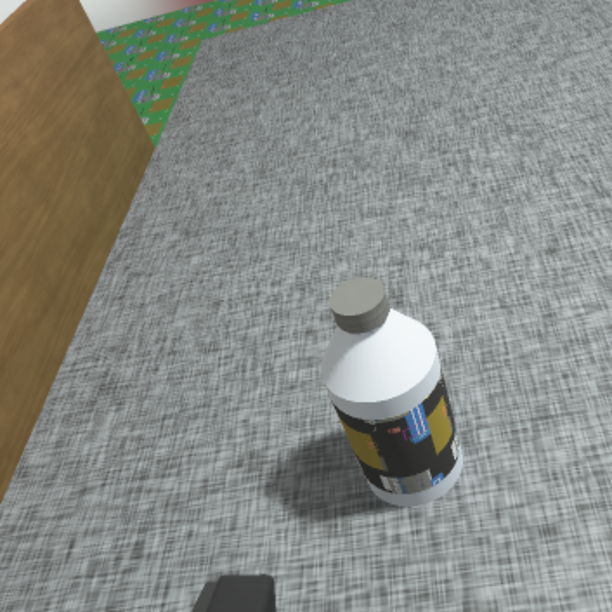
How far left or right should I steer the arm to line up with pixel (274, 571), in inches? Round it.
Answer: Left 4 in.
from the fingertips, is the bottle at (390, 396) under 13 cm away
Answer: No.
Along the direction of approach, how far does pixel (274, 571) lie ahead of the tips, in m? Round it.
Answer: Approximately 0.27 m.
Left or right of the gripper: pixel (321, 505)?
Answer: Left.
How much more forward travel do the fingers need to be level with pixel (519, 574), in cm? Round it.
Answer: Approximately 24 cm.
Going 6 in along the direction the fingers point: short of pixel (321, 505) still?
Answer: Yes.
